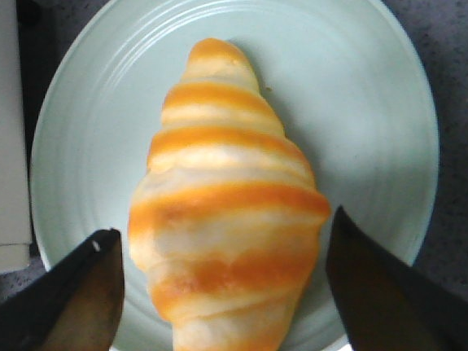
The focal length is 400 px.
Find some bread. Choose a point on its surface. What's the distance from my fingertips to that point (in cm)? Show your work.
Where the fingertips would meet: pixel (225, 256), depth ≈ 11.7 cm
Bread: pixel (229, 208), depth ≈ 13.6 cm
Forward = object depth − fingertip depth = 13.6 − 11.7 = 1.9 cm
Right of the fingertips ≈ 0.2 cm
Down from the fingertips ≈ -1.1 cm
Straight-line distance = √(forward² + right² + down²) = √(1.9² + 0.2² + (-1.1)²) = 2.2 cm
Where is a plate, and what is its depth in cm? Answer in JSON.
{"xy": [337, 63], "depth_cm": 18.4}
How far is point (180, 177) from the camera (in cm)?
15.0
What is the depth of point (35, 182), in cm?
21.5
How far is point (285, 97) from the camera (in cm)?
19.7
